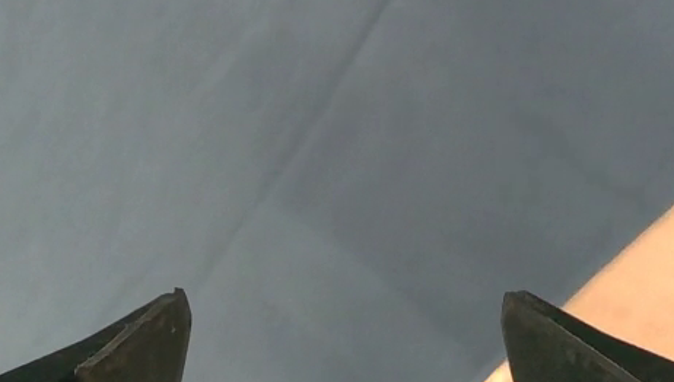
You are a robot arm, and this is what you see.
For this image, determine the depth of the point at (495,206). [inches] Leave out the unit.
7.0
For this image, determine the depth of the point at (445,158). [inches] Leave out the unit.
7.0
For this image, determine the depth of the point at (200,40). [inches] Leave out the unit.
7.2
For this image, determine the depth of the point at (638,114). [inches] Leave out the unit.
6.4
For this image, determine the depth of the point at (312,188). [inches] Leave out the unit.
7.4
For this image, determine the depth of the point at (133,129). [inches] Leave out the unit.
7.7
